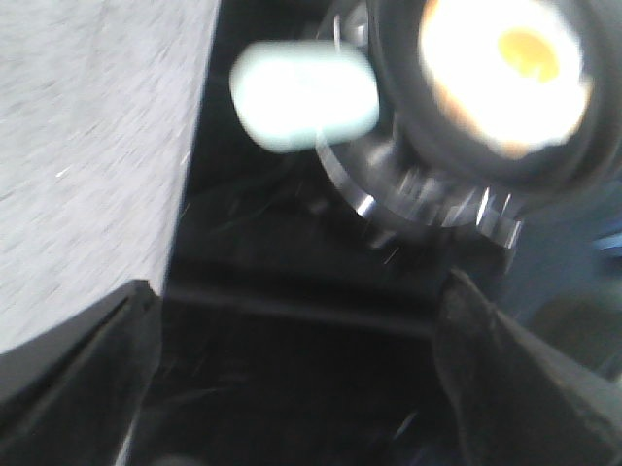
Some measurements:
The estimated depth of the fried egg @ (505,73) from the camera is 266 millimetres.
Along the optical axis, point (501,255) lies beyond point (411,42) by 84 millimetres.
From the viewpoint of this photo, point (36,75) is 246 millimetres away.
The segment joining point (126,414) and the fried egg @ (505,73) has a length of 253 millimetres.
